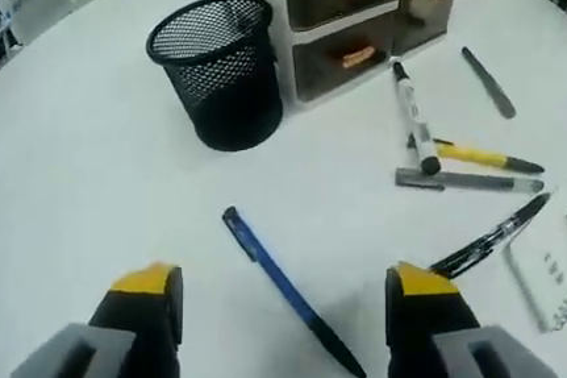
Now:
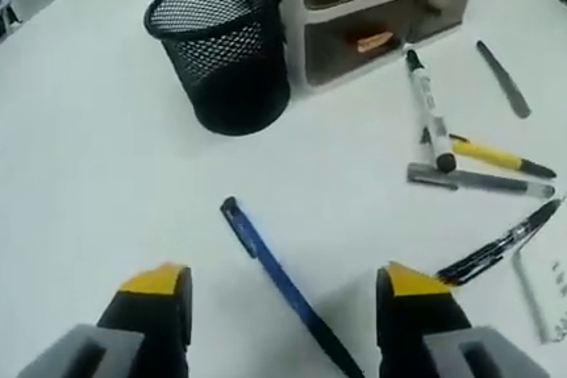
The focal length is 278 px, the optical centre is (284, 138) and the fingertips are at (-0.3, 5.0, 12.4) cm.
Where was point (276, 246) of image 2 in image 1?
[275, 251]
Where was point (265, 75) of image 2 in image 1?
[258, 94]
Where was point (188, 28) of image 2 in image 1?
[187, 53]
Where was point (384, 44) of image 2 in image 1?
[368, 58]
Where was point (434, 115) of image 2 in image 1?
[418, 121]
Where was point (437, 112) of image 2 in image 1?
[420, 119]
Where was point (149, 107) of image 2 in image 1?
[150, 127]
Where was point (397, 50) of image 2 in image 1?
[383, 63]
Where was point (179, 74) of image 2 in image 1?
[180, 96]
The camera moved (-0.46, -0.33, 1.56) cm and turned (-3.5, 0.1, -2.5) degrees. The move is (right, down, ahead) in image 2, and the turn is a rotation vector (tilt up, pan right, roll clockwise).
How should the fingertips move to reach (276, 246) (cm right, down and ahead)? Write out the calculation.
In image 1: (275, 251)
Lens distortion: small
Corrected for the turn = (275, 251) rotated by (3.5, -0.1, 2.5) degrees = (270, 231)
Parallax in y = 231 - 246 = -15 px
Pixels from centre = 231 - 138 = 93 px
Depth = (focal length * move down - pixels from centre * move ahead) / parallax = (278 * (-0.33) - 93 * 1.56) / (-15) = (-91.74 - 145.08) / (-15) = -236.82 / (-15) = 15.8 cm
Right of the camera ≈ -0.5 cm
Down from the camera ≈ 6.5 cm
From the fingertips = (right, down, depth) - fingertips = (-0.5, 6.5, 15.8) - (-0.3, 5.0, 12.4) = (-0.2, 1.5, 3.4) cm
Between the fingers? no
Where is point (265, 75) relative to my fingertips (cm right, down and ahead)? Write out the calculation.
In image 1: (258, 94)
Lens distortion: small
Corrected for the turn = (258, 94) rotated by (3.5, -0.1, 2.5) degrees = (260, 75)
Parallax in x = 260 - 265 = -5 px, too small to triangulate
Estimated depth ≈ 17.6 cm
Right of the camera = (x - centre x) * depth / focal length = (265 - 284) * 17.6 / 278 = -1.2 cm
Down from the camera = (y - centre y) * depth / focal length = (75 - 138) * 17.6 / 278 = -4.0 cm
From the fingertips = (right, down, depth) - fingertips = (-1.2, -4.0, 17.6) - (-0.3, 5.0, 12.4) = (-0.9, -9.0, 5.2) cm
Between the fingers? no
